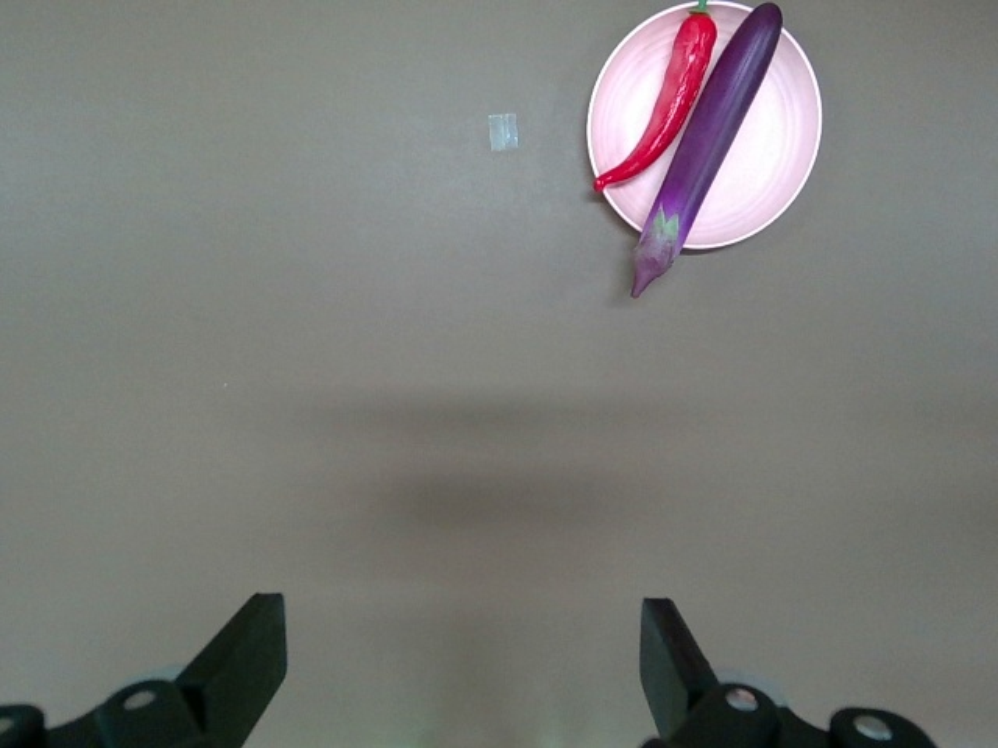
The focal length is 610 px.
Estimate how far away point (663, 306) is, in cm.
55.5
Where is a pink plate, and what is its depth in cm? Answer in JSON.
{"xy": [764, 172], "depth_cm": 52.3}
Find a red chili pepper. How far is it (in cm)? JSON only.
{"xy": [697, 31], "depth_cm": 48.5}
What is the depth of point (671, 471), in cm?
58.4
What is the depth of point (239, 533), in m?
0.602
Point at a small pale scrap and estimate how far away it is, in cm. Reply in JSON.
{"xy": [504, 136], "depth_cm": 52.8}
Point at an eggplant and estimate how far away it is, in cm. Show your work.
Position in the image: (729, 92)
Opposite edges: (681, 139), (722, 159)
Size in pixels = √((722 − 681)² + (159 − 139)²) = 46 px
Real size ≈ 3.7 cm
Distance from the camera = focal length × real size / size in pixels = 610 × 3.7 / 46 = 49.1 cm
